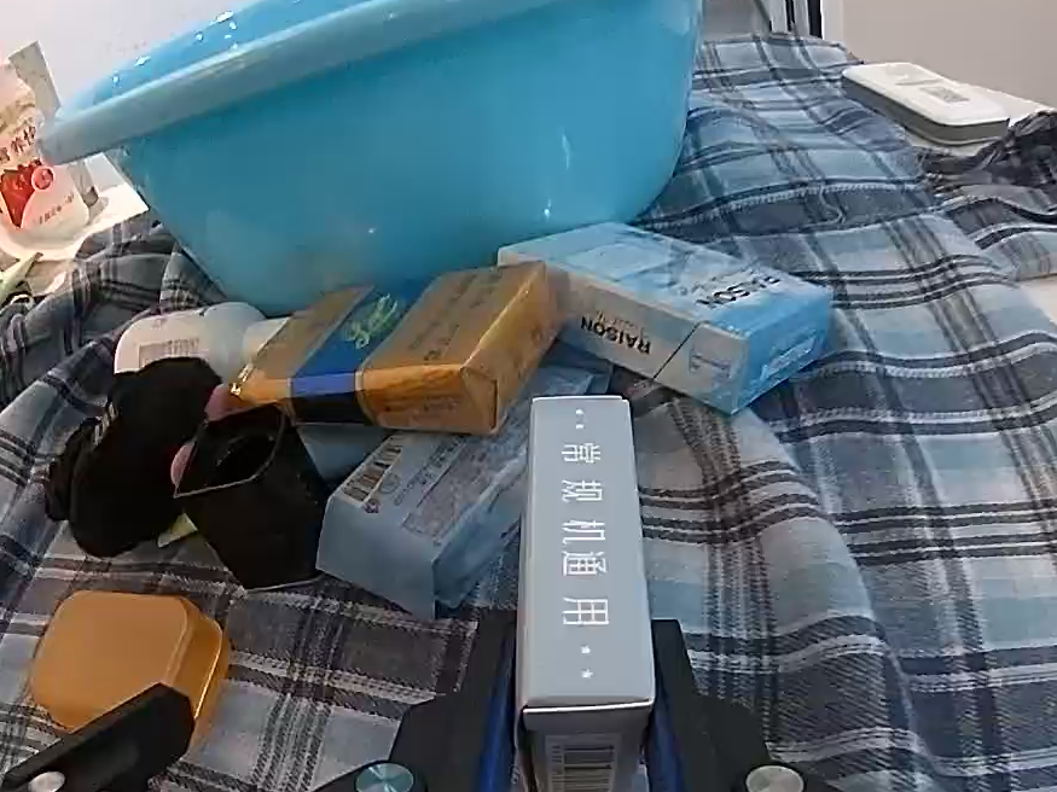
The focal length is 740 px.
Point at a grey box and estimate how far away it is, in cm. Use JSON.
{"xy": [586, 671], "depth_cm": 9.6}
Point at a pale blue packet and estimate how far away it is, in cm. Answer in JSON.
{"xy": [431, 508], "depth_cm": 17.4}
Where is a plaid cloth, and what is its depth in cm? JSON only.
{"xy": [969, 590], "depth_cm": 15.4}
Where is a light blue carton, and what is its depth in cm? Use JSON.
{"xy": [707, 324], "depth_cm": 18.1}
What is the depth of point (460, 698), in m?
0.095
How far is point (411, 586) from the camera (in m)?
0.172
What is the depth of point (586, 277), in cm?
20.1
